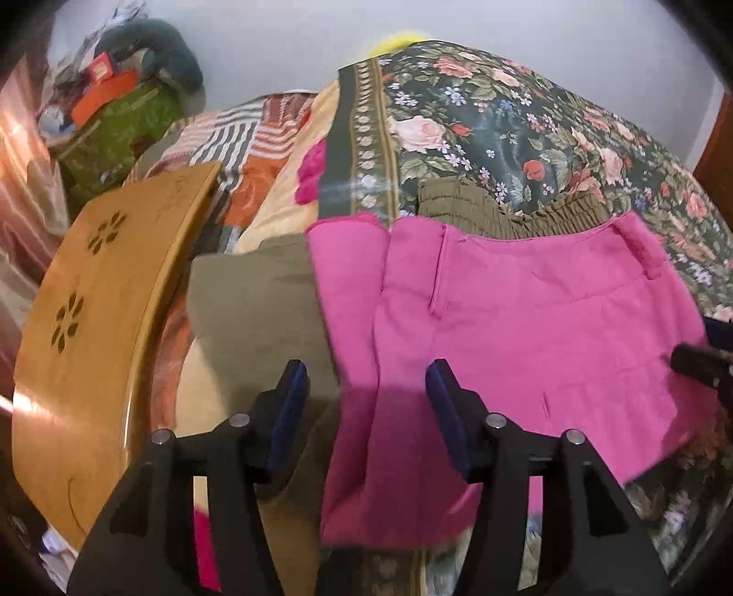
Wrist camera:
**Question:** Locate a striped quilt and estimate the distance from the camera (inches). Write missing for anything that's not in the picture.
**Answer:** (238, 133), 17 in

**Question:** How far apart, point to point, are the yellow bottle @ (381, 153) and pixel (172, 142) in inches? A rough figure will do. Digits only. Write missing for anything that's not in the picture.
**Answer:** missing

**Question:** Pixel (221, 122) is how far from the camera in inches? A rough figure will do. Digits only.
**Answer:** 18

